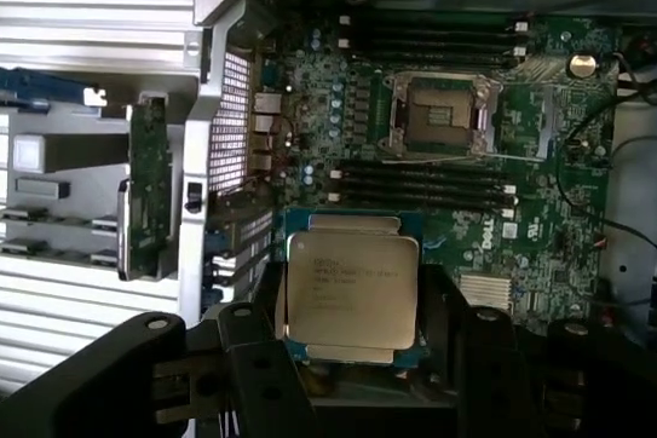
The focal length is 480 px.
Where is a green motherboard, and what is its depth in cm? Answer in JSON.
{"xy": [547, 116], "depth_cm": 40.4}
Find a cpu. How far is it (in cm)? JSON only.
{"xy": [352, 294], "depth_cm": 14.0}
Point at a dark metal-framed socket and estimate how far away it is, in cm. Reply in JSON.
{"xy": [438, 114], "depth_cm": 41.7}
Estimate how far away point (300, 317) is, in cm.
14.2
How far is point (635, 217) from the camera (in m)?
0.407
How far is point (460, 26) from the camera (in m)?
0.413
